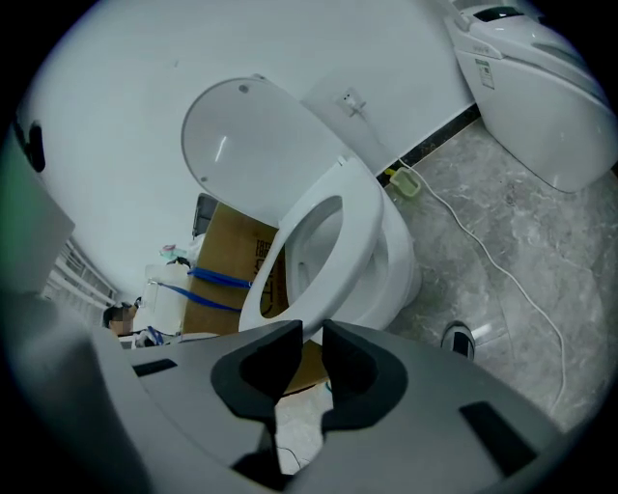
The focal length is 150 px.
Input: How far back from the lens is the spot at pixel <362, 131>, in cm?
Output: 49.3 centimetres
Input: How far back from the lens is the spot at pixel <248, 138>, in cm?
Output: 29.6 centimetres
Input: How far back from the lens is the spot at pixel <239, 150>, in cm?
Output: 31.7 centimetres
